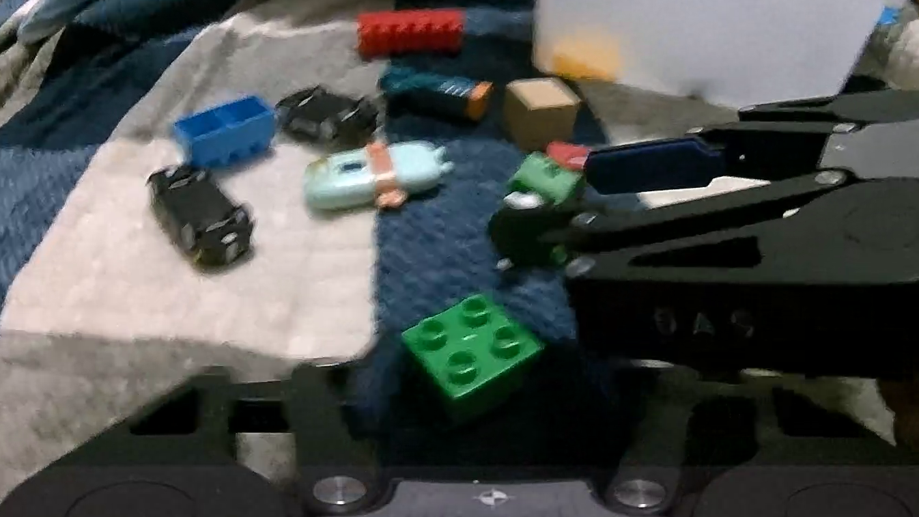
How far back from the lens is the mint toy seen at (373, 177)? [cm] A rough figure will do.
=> 21
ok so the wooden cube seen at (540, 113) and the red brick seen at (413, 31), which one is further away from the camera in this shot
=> red brick
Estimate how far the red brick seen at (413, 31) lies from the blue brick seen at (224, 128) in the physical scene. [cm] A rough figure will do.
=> 16
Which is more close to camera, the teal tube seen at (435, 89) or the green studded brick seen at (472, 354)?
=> green studded brick
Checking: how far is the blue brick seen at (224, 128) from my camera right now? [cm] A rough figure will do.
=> 21
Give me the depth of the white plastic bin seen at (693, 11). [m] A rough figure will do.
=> 0.29
